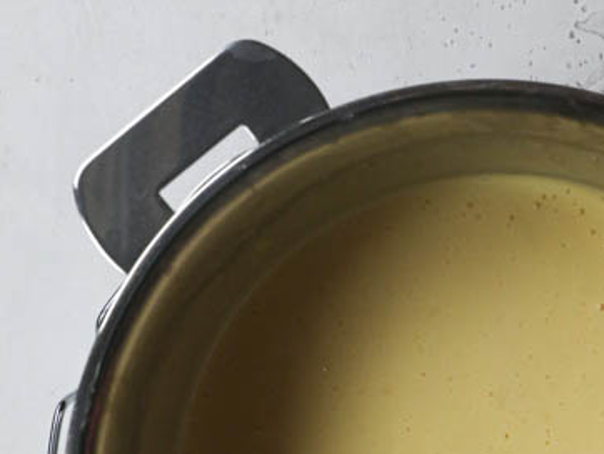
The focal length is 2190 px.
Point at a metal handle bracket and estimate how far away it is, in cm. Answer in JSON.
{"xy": [187, 139], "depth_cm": 54.9}
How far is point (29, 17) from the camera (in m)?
0.610
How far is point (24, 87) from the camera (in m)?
0.610
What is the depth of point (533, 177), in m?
0.594
